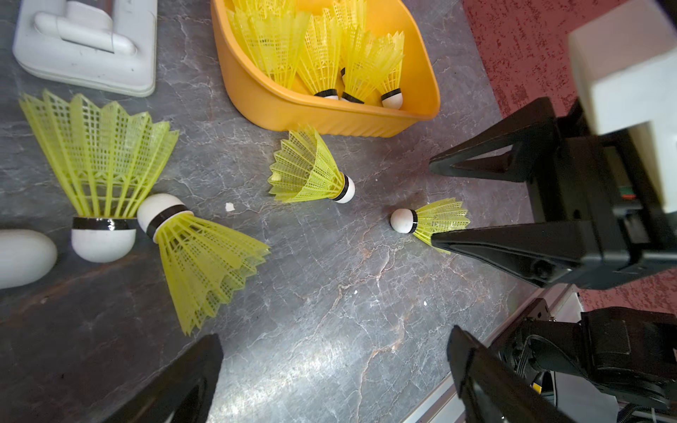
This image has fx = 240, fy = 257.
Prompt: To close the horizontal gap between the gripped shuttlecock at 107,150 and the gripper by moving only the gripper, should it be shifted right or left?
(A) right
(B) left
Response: B

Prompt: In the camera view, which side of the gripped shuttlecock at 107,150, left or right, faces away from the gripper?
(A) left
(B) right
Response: A

